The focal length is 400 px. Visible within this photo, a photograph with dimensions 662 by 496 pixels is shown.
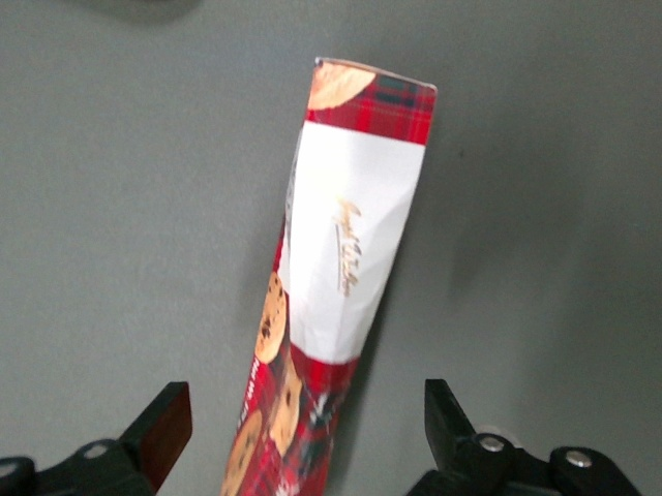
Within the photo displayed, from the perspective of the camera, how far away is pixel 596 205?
21.2 centimetres

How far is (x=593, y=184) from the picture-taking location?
0.211 meters

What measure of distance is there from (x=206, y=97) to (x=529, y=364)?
22.4 centimetres

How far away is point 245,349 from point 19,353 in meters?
0.121

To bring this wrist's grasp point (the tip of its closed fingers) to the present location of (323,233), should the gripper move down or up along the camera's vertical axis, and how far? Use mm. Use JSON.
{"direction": "up", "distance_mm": 58}

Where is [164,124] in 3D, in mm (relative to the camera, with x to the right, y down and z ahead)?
(-84, -64, 200)

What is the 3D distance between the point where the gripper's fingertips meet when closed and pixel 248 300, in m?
0.066

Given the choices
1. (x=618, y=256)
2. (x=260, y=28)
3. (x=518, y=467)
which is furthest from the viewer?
(x=618, y=256)

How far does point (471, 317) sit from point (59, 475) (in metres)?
0.188

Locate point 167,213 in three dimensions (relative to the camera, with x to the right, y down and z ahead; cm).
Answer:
(-8.6, -2.1, 20.6)

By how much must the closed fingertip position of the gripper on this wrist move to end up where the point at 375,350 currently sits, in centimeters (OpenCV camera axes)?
(3.5, 0.1, 5.6)

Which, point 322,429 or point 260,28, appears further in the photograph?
point 260,28

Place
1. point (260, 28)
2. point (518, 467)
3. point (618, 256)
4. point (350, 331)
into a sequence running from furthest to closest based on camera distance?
point (618, 256), point (260, 28), point (350, 331), point (518, 467)

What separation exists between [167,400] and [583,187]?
220 millimetres

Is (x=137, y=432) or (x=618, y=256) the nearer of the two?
(x=137, y=432)

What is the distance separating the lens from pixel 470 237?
21.3 centimetres

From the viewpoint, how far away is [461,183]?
0.209 meters

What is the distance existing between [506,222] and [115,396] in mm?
232

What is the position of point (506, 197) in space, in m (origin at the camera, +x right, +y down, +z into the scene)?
(0.091, -0.029, 0.211)

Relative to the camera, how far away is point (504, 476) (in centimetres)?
9.2

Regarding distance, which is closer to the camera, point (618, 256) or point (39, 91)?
point (39, 91)

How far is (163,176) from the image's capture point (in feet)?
0.666

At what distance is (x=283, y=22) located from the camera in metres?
0.195

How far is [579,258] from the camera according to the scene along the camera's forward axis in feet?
0.711

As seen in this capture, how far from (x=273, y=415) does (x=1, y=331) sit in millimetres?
171

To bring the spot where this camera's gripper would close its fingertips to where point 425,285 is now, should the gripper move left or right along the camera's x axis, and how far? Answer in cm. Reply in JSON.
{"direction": "right", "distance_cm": 6.1}

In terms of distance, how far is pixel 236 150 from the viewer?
202mm
